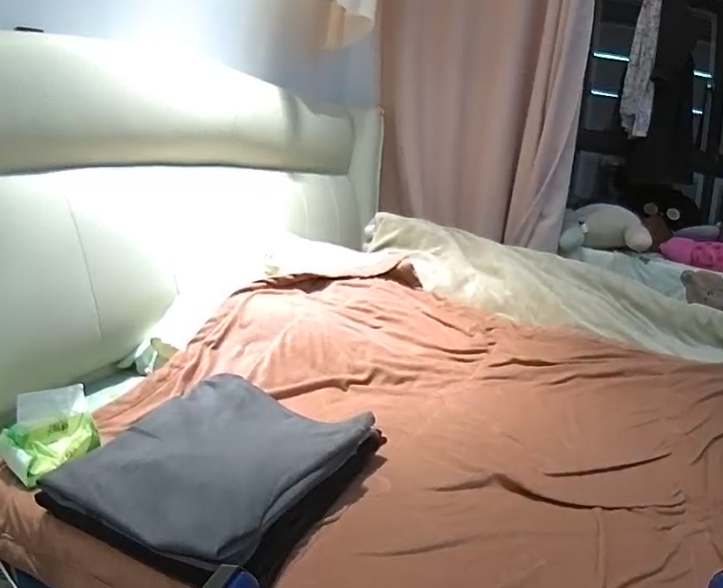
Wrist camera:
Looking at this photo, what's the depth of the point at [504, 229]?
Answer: 190.5 cm
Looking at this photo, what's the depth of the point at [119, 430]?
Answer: 72.3 cm
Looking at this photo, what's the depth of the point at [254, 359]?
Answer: 91.4 cm
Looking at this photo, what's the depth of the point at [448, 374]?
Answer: 102.1 cm
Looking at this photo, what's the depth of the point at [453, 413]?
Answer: 84.4 cm
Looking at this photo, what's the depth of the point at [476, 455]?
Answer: 69.0 cm
